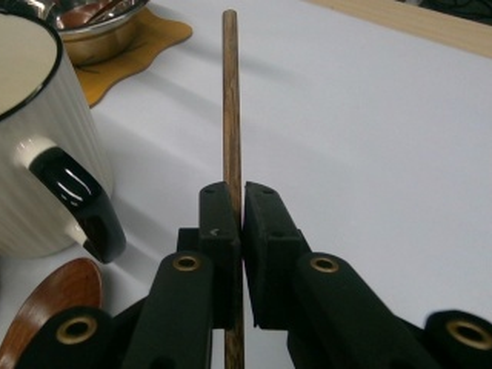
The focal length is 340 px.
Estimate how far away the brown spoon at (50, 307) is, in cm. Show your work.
Physical size: about 5.2 cm
Edge pixels: (4, 339), (99, 274)
Size in pixels = sqrt((99 - 4)^2 + (339 - 274)^2) = 115 px
Depth = focal length * physical size / size in pixels = 340 * 5.2 / 115 = 15.4 cm
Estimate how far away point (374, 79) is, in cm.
26.9
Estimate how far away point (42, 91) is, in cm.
11.9
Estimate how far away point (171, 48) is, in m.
0.297
